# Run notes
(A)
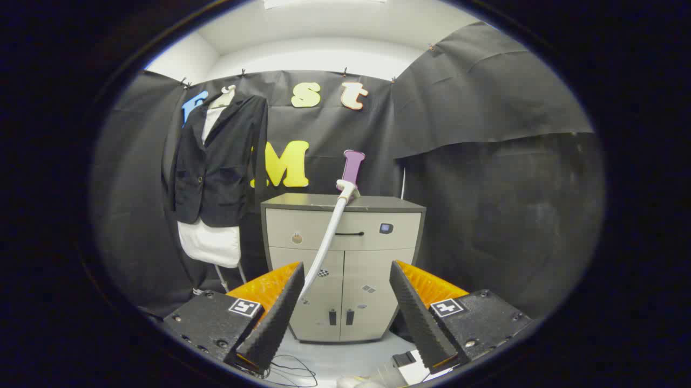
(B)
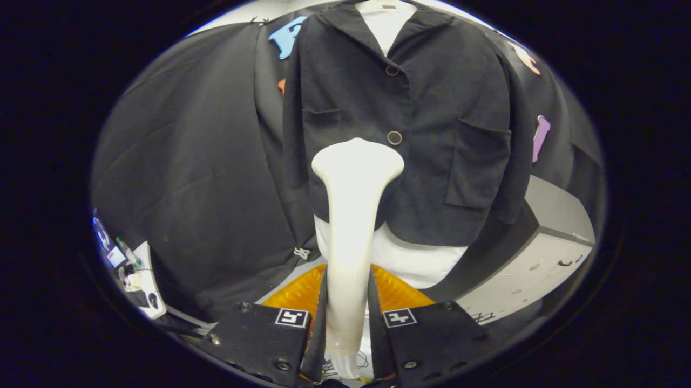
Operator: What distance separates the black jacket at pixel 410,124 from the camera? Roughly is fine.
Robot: About 210 mm
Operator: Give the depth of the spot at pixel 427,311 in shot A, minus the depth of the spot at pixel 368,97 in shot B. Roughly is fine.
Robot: -137 mm
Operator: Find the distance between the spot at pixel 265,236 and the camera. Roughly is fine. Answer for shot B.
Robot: About 1014 mm
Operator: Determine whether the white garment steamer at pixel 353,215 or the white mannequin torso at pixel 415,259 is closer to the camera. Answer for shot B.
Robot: The white garment steamer
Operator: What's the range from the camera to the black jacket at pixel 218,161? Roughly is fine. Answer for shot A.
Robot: About 514 mm
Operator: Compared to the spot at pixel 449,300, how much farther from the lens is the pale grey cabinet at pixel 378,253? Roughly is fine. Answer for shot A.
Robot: About 459 mm
